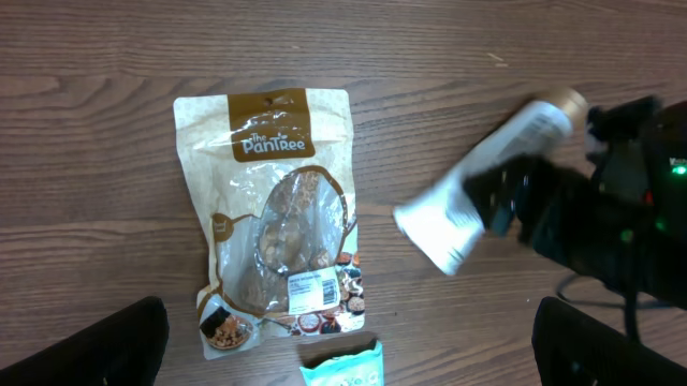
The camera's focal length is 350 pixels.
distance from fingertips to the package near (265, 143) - 225 mm
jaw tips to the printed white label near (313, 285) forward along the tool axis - 175 mm
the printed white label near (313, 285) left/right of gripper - left
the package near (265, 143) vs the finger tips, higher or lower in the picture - higher
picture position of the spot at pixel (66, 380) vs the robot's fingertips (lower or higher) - lower
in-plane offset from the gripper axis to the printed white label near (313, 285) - left by 28 mm / down by 141 mm
